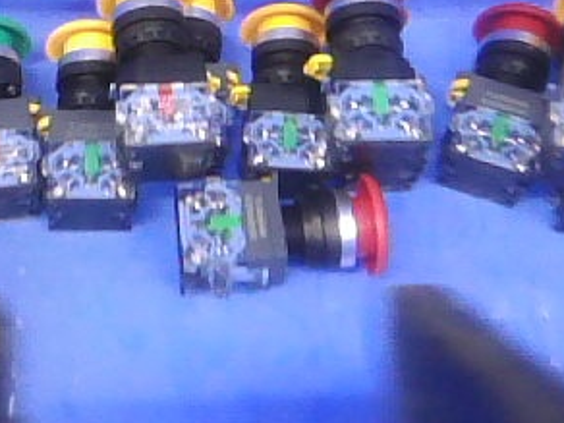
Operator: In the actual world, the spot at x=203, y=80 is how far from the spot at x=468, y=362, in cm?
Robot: 25.2 cm
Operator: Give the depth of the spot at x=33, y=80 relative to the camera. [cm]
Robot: 40.1 cm
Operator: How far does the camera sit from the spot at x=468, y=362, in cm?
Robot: 10.1 cm
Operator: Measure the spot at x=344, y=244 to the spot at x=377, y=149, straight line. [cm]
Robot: 3.9 cm
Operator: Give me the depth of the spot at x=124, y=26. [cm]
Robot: 34.9 cm
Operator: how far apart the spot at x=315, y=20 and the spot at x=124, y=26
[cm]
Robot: 8.0 cm
